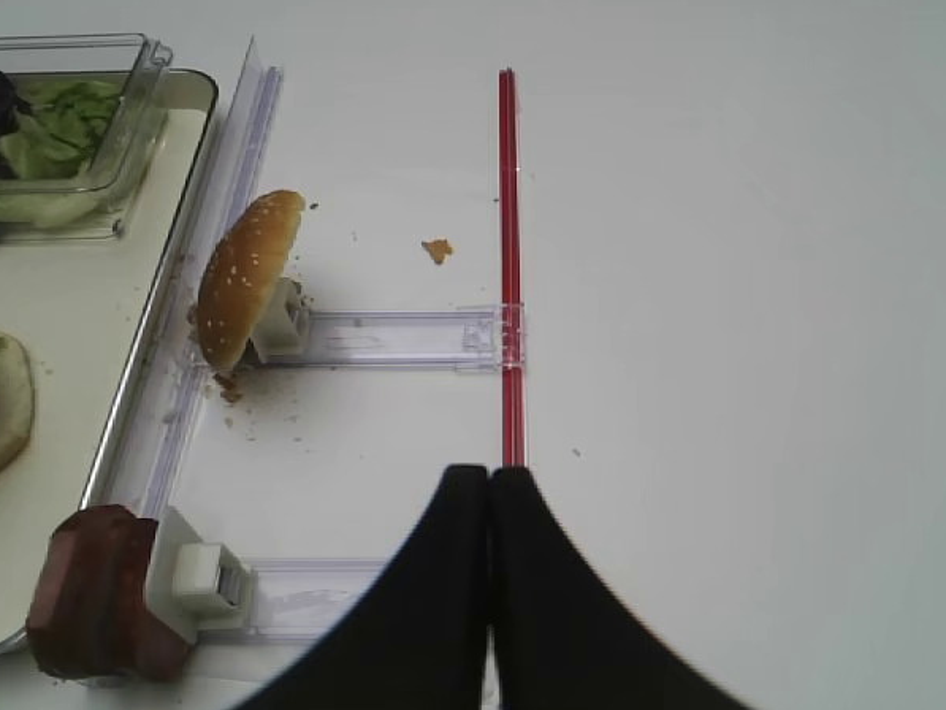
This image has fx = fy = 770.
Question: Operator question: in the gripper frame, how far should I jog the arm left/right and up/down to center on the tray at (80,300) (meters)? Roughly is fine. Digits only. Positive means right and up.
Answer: -0.22, -0.08

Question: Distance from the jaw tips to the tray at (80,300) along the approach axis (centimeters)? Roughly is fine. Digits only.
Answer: 30

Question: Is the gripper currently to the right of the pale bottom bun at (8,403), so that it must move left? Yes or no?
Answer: yes

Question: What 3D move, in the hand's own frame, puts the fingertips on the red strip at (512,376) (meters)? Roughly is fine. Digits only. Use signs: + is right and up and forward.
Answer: 0.01, -0.10, 0.26

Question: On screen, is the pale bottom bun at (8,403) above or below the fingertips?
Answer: above

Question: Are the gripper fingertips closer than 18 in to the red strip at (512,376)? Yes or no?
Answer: yes

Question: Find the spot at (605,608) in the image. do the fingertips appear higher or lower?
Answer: higher

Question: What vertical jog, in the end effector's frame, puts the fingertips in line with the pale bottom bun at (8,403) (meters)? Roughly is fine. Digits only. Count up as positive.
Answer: -0.10

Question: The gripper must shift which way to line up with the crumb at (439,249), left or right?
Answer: left

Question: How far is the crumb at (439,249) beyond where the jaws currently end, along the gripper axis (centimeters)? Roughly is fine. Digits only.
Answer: 33

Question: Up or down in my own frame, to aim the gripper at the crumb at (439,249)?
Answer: down

